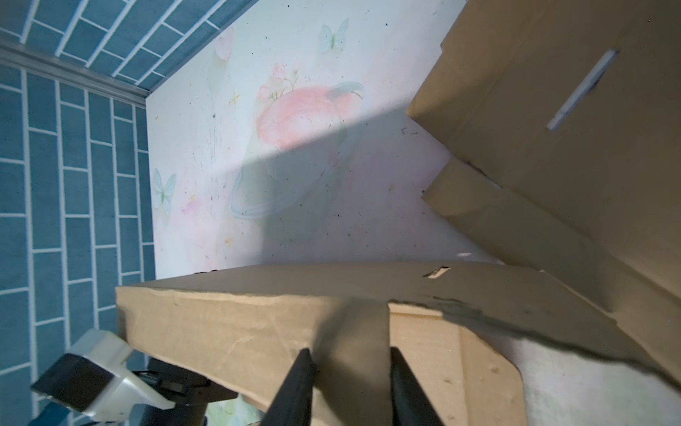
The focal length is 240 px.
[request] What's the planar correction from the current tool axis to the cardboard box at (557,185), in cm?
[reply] 16.6 right, 2.8 up
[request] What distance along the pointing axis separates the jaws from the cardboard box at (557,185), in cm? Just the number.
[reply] 11.6
